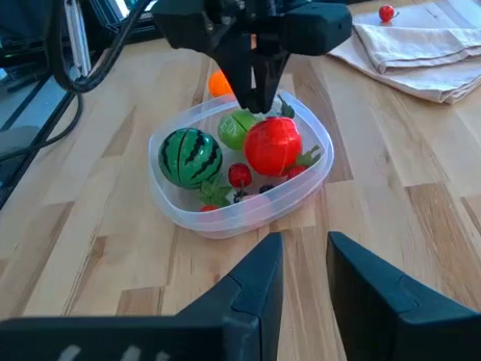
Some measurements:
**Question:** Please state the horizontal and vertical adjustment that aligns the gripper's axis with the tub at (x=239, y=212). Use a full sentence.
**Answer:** Move the gripper 4.1 centimeters to the left and 5.5 centimeters down.

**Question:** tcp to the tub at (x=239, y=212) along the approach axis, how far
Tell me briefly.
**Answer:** 14.7 centimeters more.

